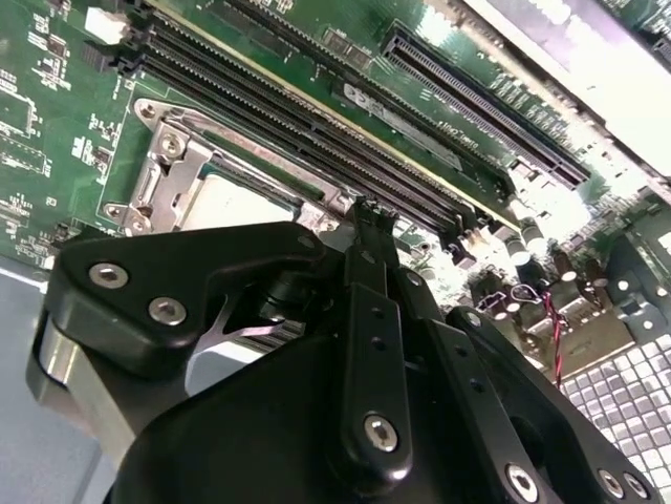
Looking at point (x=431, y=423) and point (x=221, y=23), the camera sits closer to point (x=431, y=423).
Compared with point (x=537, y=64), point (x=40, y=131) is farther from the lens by 0.086 meters.
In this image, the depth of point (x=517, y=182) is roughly 0.164 meters.
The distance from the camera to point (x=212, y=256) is 0.090 meters.
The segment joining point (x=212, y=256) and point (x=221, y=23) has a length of 0.063 meters.
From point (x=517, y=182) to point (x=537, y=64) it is 0.099 meters.
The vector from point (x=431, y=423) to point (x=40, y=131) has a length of 0.173 meters.
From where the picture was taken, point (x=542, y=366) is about 0.199 meters away.
